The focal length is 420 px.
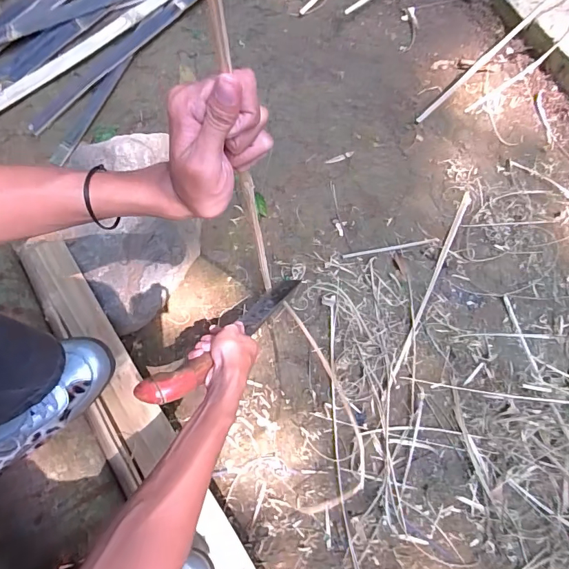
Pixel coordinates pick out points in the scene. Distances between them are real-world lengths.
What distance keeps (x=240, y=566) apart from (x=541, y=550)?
52.6 centimetres

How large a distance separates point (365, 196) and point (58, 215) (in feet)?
2.154

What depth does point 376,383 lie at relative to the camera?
77.2 centimetres

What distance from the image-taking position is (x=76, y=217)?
1.003 ft

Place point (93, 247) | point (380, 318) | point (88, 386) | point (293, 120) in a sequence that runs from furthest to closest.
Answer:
point (293, 120), point (380, 318), point (93, 247), point (88, 386)

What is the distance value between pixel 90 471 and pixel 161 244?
32.2 cm

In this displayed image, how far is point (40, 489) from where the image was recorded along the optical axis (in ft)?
1.597

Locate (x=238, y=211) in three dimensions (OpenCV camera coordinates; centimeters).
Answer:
(-9.1, -14.2, 82.3)

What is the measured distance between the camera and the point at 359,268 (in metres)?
0.819

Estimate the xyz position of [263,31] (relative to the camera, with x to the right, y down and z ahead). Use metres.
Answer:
(-0.046, -0.553, 0.922)

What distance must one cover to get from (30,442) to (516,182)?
3.071 ft

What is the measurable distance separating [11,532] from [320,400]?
476 millimetres

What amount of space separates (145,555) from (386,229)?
680 millimetres

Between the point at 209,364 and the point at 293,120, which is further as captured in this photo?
the point at 293,120

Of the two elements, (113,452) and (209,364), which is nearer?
(209,364)

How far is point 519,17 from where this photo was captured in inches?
34.22

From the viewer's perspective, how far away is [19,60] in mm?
900

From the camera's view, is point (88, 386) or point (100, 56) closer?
point (88, 386)

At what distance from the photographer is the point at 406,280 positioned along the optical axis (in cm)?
81.9

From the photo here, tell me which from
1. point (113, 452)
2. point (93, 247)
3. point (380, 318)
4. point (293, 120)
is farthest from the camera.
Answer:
point (293, 120)

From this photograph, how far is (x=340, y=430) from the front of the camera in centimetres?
76.0

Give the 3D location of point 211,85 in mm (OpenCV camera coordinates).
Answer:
(-43, -117, 248)

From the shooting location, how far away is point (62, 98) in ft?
2.908
